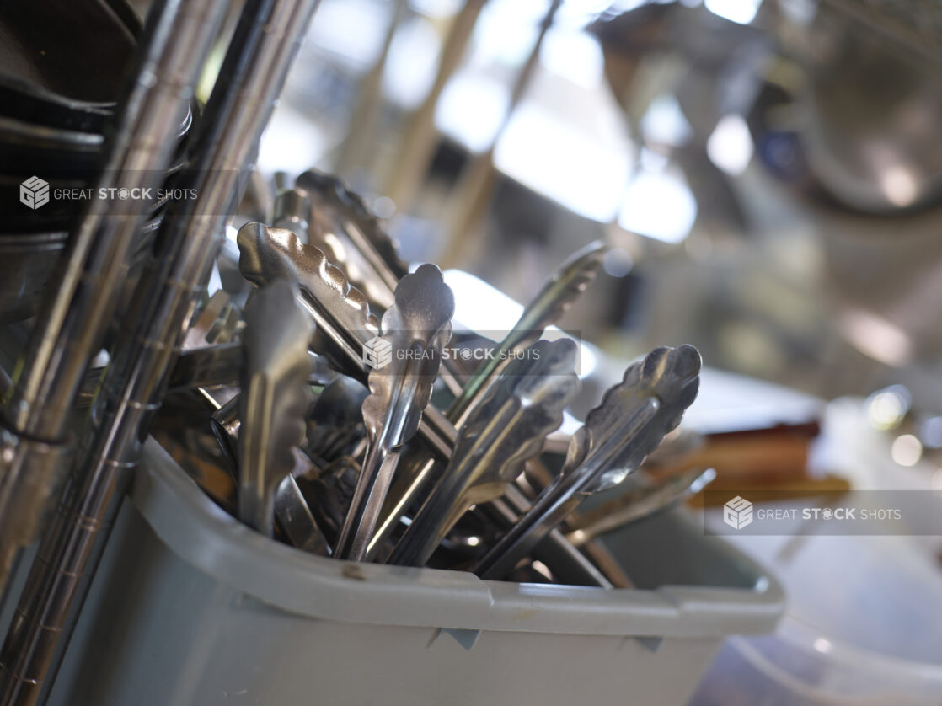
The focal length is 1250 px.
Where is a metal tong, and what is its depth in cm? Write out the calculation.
Pixel: (397, 392)
Endpoints: (351, 558), (433, 264)
Size in the image = sqrt((433 - 351)^2 + (558 - 264)^2) = 305 px
Actual size: about 14.0 cm
Distance from the camera = focal length * actual size / size in the image = 1250 * 14.0 / 305 = 57.4 cm
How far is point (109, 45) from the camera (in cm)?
66.3
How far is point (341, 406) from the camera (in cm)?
65.9
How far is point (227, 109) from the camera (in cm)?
52.0
